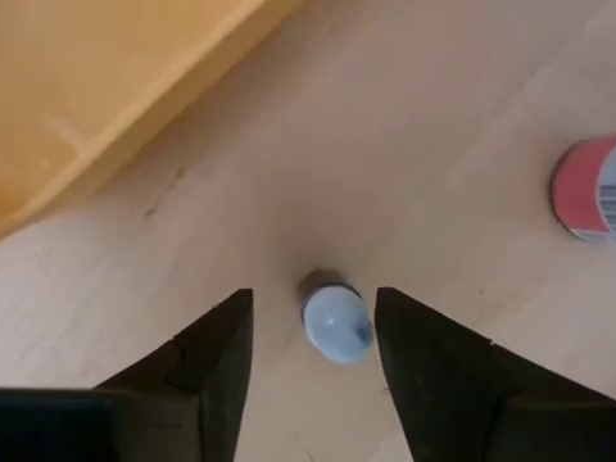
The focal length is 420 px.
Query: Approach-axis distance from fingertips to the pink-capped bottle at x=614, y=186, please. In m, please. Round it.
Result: About 0.02 m.
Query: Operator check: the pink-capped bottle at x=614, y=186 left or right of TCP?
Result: Hmm, right.
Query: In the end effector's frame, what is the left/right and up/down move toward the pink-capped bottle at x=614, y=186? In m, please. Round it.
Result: Shift 0.09 m right and 0.03 m up.
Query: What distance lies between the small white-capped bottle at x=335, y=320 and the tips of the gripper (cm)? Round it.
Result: The gap is 1 cm.
